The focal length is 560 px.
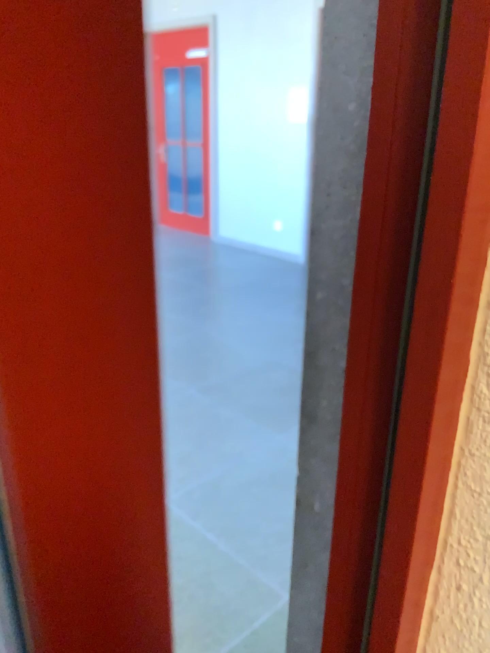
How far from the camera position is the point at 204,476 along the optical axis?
8.00ft

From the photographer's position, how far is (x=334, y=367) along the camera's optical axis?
0.45 m

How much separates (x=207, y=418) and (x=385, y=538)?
267cm

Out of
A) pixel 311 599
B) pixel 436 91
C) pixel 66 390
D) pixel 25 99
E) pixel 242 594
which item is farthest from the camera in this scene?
pixel 242 594

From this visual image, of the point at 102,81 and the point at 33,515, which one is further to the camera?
the point at 33,515

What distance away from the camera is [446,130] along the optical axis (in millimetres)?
220

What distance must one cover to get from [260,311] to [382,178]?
13.9 ft

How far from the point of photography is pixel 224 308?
4.61 metres

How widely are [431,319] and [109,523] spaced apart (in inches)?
10.2

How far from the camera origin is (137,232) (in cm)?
32

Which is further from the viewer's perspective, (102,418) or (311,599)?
(311,599)

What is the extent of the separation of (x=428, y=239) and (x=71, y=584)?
31cm

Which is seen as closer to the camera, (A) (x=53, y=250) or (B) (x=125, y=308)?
(A) (x=53, y=250)

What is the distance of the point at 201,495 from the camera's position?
91.1 inches

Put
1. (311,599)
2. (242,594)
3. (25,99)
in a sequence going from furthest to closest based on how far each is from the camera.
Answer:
(242,594) > (311,599) > (25,99)

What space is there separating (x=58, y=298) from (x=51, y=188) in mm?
58

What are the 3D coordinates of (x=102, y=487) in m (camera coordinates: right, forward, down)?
(-0.09, 0.36, 0.11)

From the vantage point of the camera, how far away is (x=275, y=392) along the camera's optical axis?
319 cm

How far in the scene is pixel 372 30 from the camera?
0.25 metres

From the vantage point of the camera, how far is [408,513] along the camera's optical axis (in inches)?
10.9

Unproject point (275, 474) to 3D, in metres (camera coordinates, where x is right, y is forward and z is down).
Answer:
(0.14, 2.47, 0.69)

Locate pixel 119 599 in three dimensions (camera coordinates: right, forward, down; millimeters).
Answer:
(-90, 403, 203)

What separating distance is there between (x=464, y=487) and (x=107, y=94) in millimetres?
274
